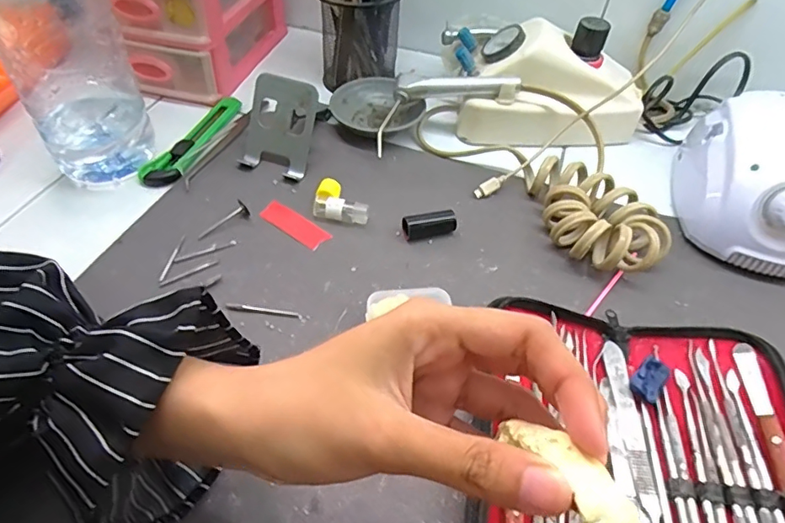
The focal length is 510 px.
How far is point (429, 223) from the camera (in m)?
0.389
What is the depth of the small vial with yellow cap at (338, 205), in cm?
41.8
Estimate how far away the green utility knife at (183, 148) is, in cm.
47.9
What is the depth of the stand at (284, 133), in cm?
44.5
